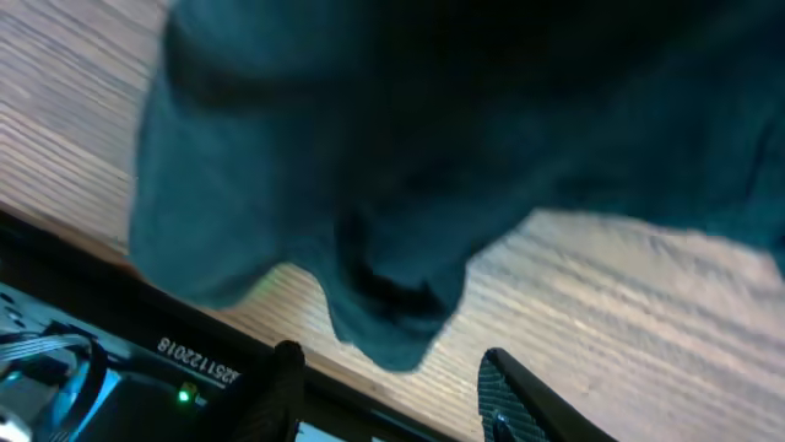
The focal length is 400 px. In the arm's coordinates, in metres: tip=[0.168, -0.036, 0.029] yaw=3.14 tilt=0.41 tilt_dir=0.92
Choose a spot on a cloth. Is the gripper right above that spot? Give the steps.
Cloth: pixel (366, 128)
Spot straight below the gripper: (398, 334)
Offset right in the picture: about -0.010 m
Offset up in the picture: about 0.049 m
Picture right, in the arm's axes = (cos(yaw), sin(yaw)) = (cos(3.14), sin(3.14)) = (-1.000, 0.002)
Picture up, in the arm's axes = (-sin(yaw), cos(yaw)) = (-0.002, -1.000)
Move = offset right * picture right + offset up * picture up = -0.010 * (-1.000, 0.002) + 0.049 * (-0.002, -1.000) = (0.010, -0.049) m
Goal = tip + move = (0.168, -0.036) + (0.010, -0.049) = (0.178, -0.085) m
Distance to move = sqrt(0.010^2 + (-0.049)^2) = 0.050 m
Lined up (within 0.02 m)? 0.050 >= 0.02, so no
